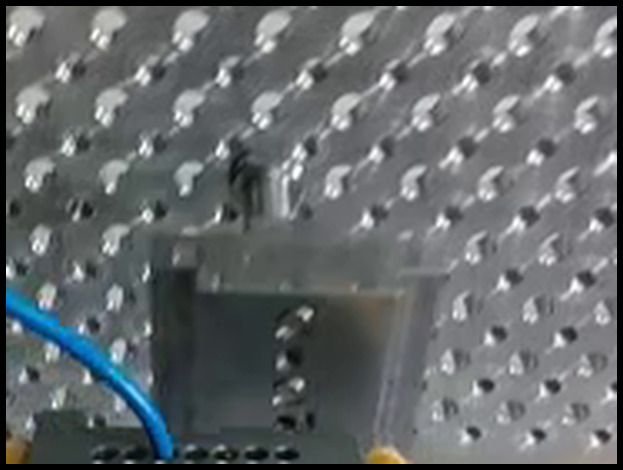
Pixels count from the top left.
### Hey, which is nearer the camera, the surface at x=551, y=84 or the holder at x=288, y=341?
The holder at x=288, y=341.

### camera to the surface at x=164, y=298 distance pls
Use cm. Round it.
15 centimetres.

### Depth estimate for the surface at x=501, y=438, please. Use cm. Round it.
33 centimetres.

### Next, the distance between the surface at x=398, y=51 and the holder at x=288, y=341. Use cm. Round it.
12 centimetres.

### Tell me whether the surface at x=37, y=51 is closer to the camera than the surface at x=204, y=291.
No.

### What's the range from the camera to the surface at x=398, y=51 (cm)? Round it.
25 centimetres.

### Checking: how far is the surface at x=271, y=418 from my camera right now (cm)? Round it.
16 centimetres.

